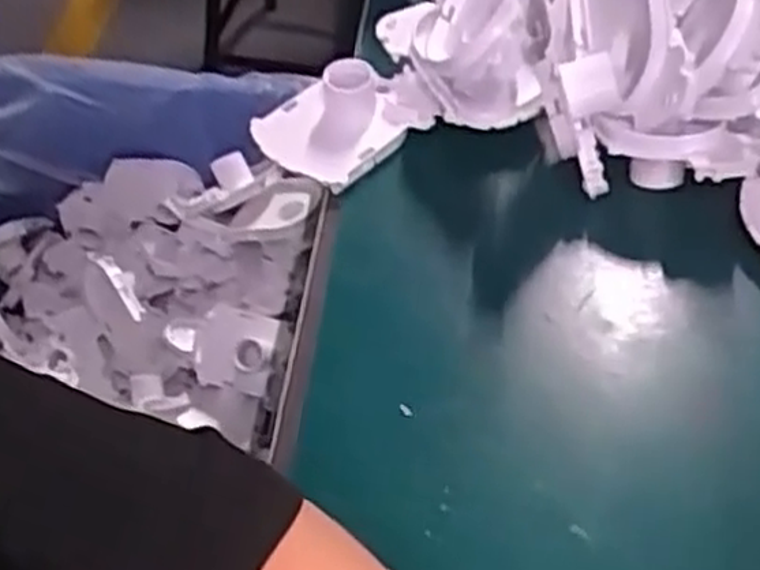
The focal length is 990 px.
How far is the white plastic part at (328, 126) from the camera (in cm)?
54.2
